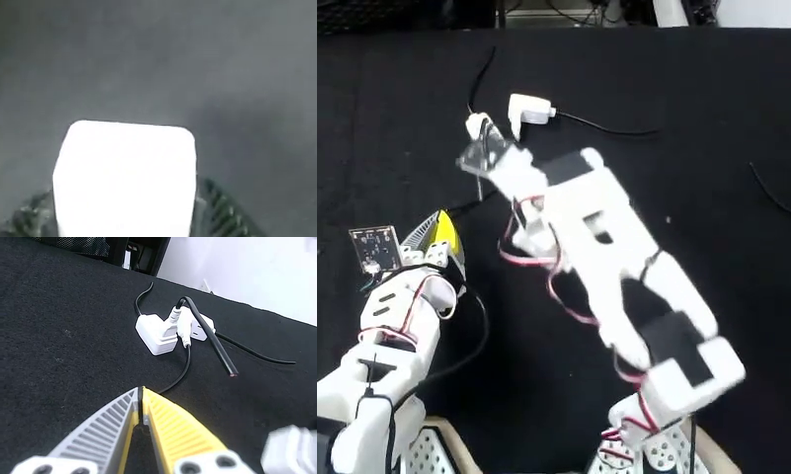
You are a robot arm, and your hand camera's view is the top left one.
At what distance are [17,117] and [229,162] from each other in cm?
7.9

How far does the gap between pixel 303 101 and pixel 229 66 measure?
29 mm

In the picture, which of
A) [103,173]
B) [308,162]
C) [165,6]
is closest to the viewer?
[103,173]

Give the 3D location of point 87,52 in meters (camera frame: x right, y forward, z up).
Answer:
(-0.024, 0.158, 0.022)

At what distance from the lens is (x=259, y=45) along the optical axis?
0.159 metres

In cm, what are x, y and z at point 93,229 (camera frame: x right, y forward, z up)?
(-1.6, 11.2, -2.6)

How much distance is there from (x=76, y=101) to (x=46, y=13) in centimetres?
3.1

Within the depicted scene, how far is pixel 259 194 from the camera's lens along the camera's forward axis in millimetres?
180

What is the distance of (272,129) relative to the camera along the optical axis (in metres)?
0.170

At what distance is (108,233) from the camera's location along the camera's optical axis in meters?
0.111

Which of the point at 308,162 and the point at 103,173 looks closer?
the point at 103,173

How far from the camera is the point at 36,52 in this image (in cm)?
15.8

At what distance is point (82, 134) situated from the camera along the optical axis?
127mm

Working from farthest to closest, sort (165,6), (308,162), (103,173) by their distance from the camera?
(308,162), (165,6), (103,173)

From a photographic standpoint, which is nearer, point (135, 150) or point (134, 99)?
point (135, 150)

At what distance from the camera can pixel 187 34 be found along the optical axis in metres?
0.157

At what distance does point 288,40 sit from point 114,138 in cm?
7.1

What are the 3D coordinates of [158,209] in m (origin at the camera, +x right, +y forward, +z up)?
(0.000, 0.116, -0.022)

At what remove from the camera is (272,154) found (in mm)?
174

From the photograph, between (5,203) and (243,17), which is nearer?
(243,17)

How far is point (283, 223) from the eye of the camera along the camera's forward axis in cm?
18.5

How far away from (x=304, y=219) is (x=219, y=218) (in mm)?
82

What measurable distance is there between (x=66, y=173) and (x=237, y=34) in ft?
0.248
